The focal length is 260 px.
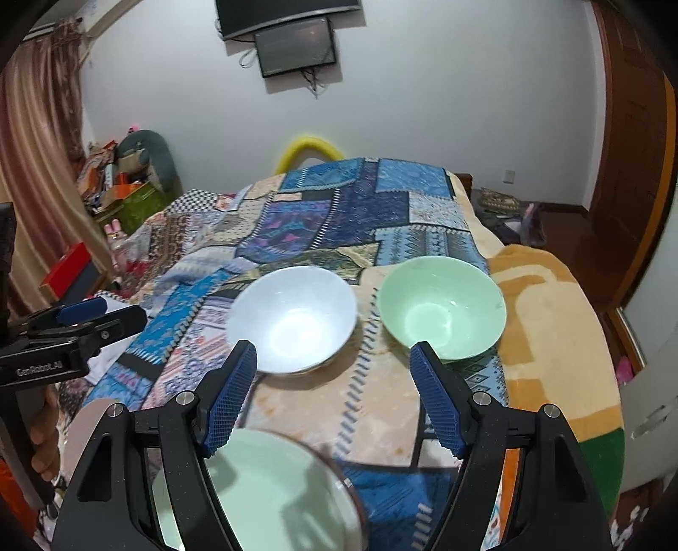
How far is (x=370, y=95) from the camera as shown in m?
1.13

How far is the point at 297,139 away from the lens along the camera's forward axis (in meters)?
1.33

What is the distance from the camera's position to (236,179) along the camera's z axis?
1503 mm

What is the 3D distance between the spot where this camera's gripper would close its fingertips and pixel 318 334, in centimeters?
17.8

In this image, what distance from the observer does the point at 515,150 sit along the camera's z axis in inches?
47.03

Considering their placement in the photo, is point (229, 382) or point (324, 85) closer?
point (229, 382)

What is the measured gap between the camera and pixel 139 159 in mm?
1173

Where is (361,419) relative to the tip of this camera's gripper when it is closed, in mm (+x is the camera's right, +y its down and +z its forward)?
(26, 87, 83)

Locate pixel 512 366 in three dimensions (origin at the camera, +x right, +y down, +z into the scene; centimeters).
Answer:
(19.2, 9.0, 22.1)

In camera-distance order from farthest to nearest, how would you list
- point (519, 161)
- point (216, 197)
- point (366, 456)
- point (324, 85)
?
point (519, 161) → point (324, 85) → point (216, 197) → point (366, 456)

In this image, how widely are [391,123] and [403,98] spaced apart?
6.62 inches

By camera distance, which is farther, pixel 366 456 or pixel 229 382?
pixel 366 456

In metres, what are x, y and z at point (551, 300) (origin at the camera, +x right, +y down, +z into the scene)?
(0.270, 0.023, 0.237)

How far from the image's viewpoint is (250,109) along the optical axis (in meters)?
1.20

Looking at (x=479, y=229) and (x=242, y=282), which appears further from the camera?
(x=479, y=229)

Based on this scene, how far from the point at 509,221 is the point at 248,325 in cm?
138.2

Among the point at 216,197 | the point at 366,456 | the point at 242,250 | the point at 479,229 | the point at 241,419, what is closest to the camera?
the point at 366,456

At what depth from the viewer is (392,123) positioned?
1229 millimetres

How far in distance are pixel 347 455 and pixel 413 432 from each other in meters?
0.06

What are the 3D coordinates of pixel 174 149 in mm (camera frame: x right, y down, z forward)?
(-1043, -873, 1343)

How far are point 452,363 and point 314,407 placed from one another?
150mm

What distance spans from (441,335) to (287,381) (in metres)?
0.18

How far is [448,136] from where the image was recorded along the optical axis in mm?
1231

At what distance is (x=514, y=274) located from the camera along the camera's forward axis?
0.936 feet

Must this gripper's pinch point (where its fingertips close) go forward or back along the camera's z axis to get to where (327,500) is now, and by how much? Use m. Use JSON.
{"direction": "forward", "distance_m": 0.020}

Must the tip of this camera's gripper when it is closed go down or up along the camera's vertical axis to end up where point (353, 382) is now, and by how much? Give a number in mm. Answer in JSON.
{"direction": "down", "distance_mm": 62}

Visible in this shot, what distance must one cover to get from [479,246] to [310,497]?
1.481 feet
